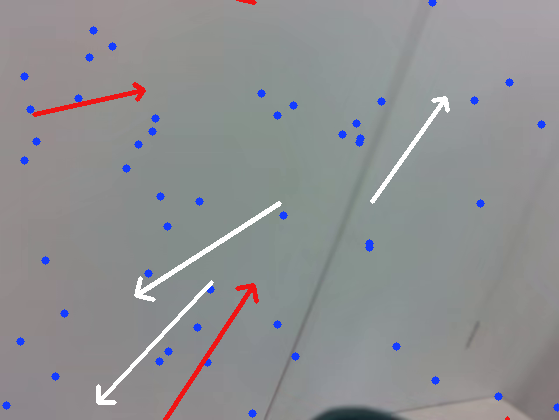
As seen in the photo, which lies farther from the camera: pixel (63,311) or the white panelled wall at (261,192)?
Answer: the white panelled wall at (261,192)
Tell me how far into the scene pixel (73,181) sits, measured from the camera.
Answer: 36 centimetres
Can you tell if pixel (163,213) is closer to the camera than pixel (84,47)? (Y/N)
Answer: N
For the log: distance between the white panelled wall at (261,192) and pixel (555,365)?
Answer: 93 centimetres
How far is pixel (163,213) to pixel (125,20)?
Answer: 14 centimetres
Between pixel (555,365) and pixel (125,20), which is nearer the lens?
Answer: pixel (125,20)
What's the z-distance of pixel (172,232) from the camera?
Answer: 42 centimetres
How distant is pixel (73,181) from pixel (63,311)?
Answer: 10 centimetres
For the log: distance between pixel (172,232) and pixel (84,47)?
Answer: 15 centimetres
